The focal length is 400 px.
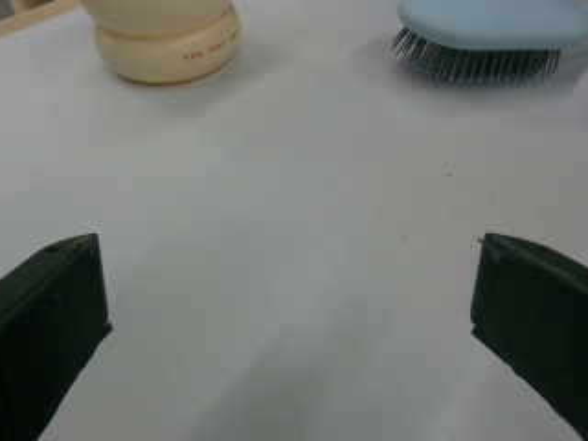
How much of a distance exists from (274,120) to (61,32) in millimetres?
219

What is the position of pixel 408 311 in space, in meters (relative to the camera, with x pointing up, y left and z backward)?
(-0.036, -0.045, -0.161)

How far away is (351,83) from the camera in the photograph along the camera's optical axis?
0.882 feet

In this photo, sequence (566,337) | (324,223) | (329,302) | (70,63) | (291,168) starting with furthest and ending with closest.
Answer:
(70,63) → (291,168) → (324,223) → (329,302) → (566,337)

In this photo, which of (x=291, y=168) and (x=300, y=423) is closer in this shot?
(x=300, y=423)

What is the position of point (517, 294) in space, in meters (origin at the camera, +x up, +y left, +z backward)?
(-0.013, -0.038, -0.072)

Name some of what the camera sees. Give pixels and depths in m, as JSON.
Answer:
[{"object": "pot", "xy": [168, 43], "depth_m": 0.237}, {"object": "brush", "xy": [491, 32], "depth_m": 0.238}]

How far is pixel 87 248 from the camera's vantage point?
0.078m

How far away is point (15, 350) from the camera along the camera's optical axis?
5.7cm

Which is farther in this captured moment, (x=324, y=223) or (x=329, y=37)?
(x=329, y=37)

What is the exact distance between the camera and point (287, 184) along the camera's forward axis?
8.07 inches

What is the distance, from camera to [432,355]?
149 millimetres

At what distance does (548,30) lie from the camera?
24.1 cm

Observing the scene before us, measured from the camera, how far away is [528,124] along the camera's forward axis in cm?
24.5

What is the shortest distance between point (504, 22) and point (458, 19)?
2.6 centimetres

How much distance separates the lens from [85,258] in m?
0.077

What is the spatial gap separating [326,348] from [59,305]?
0.102m

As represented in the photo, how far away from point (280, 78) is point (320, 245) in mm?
143
